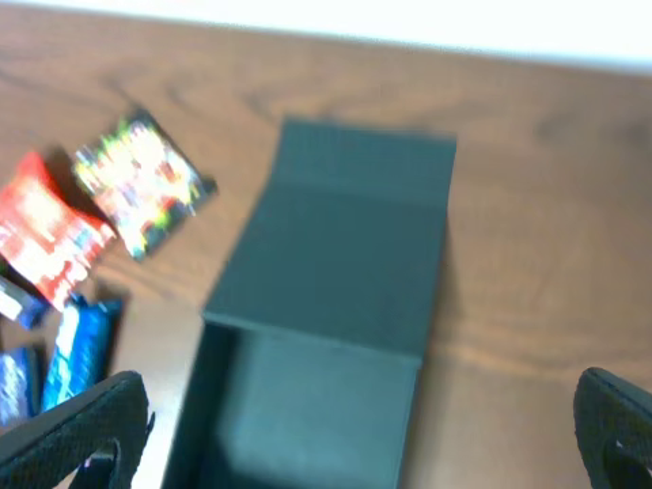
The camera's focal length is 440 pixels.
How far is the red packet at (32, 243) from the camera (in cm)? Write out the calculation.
True size ≈ 9.4 cm
Opposite edges: (11, 265), (70, 206)
Apparent size = √((70 - 11)² + (265 - 206)²) = 83 px
Depth = focal length × true size / apparent size = 440 × 9.4 / 83 = 49.8 cm
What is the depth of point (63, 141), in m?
0.55
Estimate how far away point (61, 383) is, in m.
0.44
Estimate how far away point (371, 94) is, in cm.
51.2
